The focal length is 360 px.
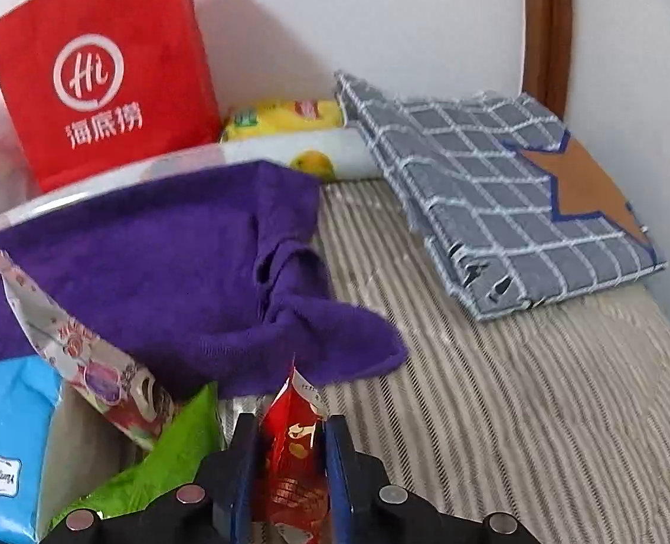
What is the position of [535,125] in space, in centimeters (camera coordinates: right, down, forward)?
(23.3, -17.8, 35.2)

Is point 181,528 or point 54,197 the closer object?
point 181,528

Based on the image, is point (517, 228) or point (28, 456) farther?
point (517, 228)

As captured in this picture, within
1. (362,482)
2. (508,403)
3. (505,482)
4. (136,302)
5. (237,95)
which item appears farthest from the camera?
(237,95)

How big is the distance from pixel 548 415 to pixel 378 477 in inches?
5.19

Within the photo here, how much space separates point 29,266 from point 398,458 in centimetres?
34.7

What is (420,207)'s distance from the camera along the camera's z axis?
247 millimetres

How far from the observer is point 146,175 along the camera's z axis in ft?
0.97

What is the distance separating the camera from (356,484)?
7.5 centimetres

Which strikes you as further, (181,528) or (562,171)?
(562,171)

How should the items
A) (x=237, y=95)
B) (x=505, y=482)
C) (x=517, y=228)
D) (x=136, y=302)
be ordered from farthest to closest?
(x=237, y=95) → (x=517, y=228) → (x=136, y=302) → (x=505, y=482)

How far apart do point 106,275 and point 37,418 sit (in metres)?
0.17

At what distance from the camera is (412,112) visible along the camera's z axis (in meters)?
0.35

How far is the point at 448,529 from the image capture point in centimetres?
6.4

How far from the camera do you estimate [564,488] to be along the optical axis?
12.6cm

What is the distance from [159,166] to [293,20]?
0.866 ft

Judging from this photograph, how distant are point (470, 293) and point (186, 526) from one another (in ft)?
0.60

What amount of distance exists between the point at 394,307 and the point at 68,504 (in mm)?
196

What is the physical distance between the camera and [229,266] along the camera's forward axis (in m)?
0.23

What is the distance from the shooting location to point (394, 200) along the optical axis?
0.32 metres

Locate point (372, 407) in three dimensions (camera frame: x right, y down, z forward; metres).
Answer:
(0.019, 0.064, 0.165)

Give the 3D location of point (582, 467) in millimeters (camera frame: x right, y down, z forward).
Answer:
(130, 90, 133)

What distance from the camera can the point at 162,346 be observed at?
14.6 centimetres
